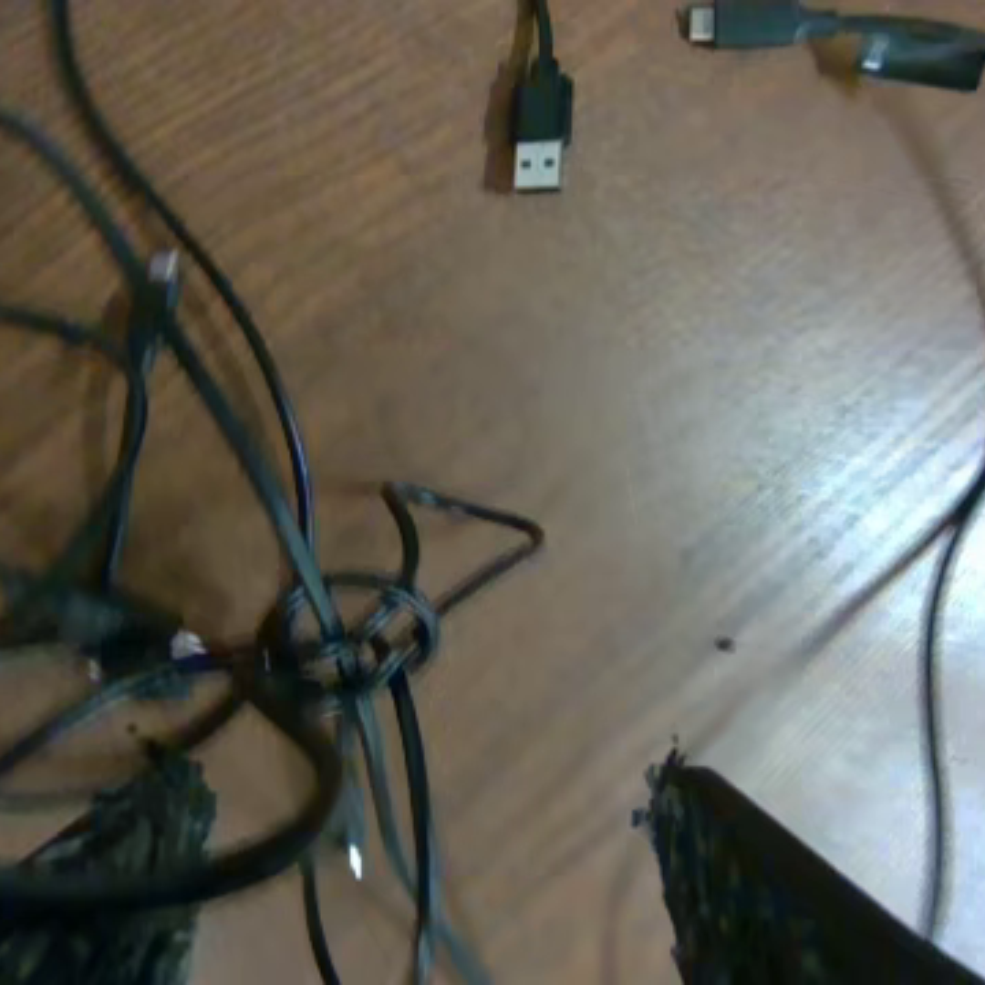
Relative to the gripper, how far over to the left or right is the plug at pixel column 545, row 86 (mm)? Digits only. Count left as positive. -24
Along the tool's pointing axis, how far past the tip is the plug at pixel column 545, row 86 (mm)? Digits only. 178
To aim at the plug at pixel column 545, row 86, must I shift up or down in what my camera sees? up
